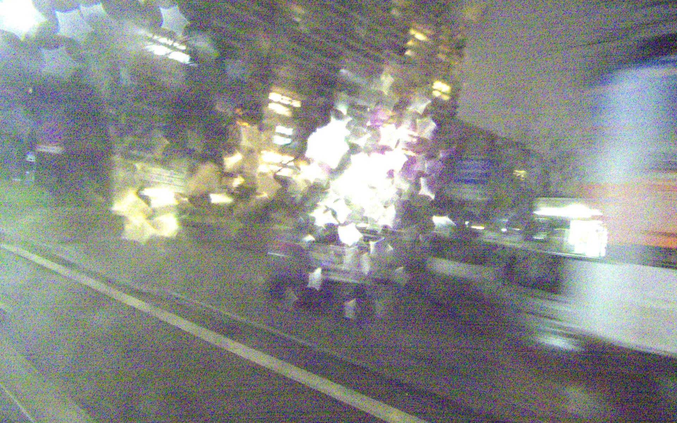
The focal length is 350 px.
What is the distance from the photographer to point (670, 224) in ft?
14.0

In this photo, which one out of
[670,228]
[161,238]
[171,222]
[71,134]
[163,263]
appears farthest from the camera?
[171,222]

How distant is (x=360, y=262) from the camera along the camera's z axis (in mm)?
5723

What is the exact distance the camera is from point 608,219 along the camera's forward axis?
15.6 feet

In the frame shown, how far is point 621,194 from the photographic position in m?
4.63

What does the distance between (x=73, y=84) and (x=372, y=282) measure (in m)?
10.1

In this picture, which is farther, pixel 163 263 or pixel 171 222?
pixel 171 222

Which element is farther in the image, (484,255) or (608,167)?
(484,255)

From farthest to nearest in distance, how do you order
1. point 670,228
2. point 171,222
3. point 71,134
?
1. point 171,222
2. point 71,134
3. point 670,228

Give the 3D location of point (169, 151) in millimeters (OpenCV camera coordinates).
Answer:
(-15200, -5972, 31075)

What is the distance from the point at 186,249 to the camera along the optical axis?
1010cm

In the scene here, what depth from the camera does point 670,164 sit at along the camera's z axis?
4.27m

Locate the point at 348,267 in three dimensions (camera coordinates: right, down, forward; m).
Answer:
(0.14, 0.73, 5.68)

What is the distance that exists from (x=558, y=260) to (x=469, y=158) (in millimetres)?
8806

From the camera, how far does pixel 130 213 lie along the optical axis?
535 inches

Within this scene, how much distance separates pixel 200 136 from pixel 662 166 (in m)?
25.9

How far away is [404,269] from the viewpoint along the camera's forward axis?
37.3 feet

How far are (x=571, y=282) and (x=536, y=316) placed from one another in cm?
634

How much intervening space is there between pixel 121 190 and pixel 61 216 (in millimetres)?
4238

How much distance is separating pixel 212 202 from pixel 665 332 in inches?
1077

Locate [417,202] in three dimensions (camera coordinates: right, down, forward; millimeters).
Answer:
(2833, -636, 12700)

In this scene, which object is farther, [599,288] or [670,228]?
[599,288]

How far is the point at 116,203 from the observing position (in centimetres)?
1339
